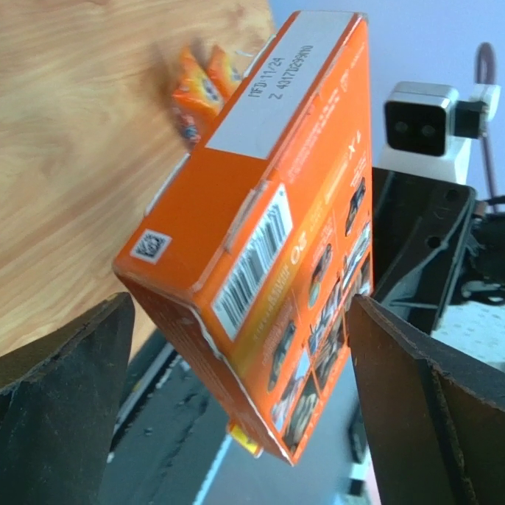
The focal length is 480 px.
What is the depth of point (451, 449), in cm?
7.5
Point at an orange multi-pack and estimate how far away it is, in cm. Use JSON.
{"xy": [241, 264], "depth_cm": 10.5}
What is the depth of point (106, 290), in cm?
36.2
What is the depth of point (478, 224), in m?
0.358
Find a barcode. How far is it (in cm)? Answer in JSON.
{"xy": [234, 299], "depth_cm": 10.7}
